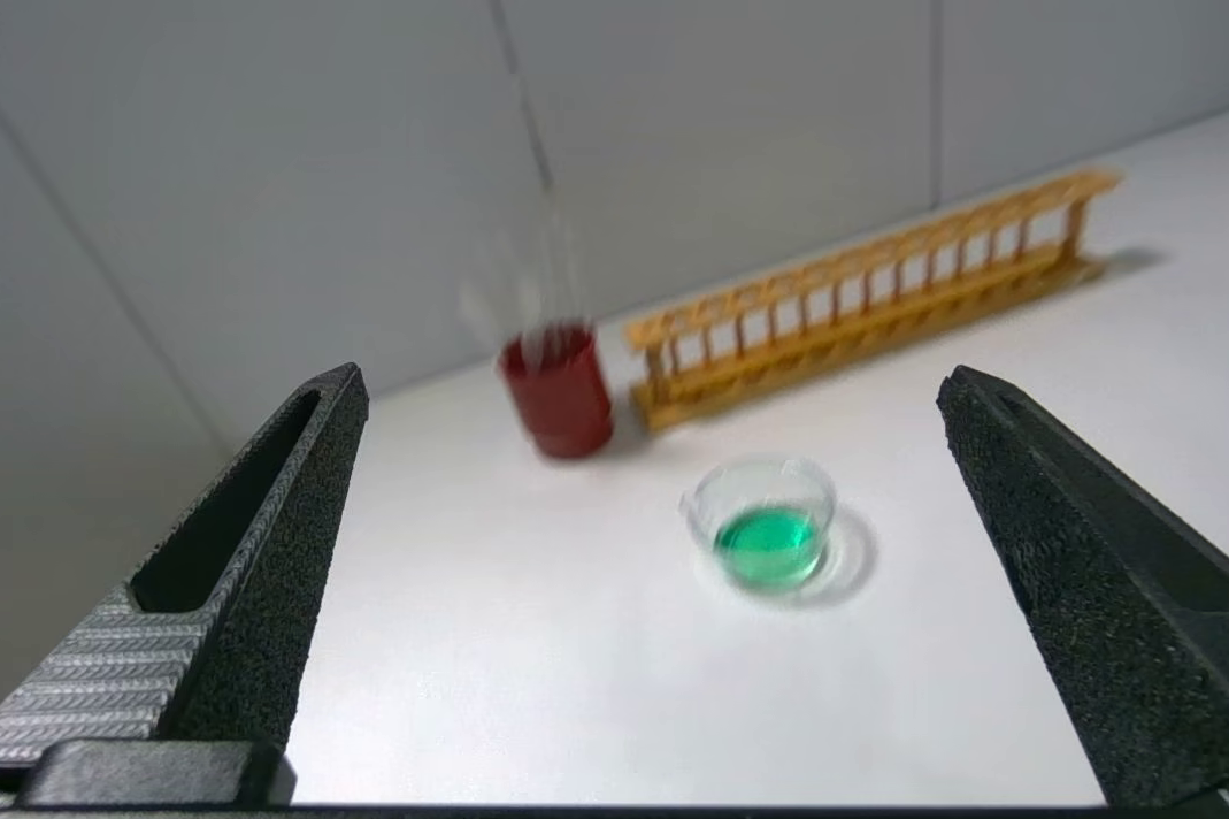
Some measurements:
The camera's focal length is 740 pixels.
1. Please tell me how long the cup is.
106 millimetres.
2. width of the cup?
72 millimetres.
